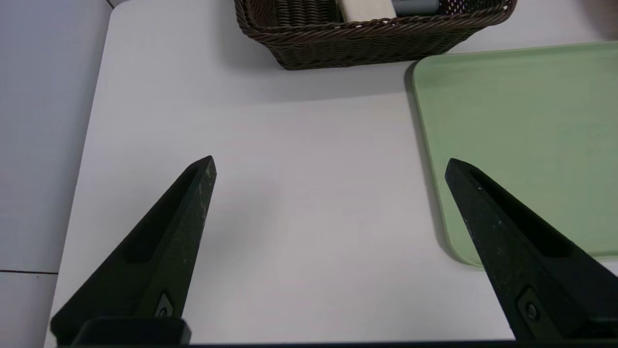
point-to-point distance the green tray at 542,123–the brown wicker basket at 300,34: 31.3 centimetres
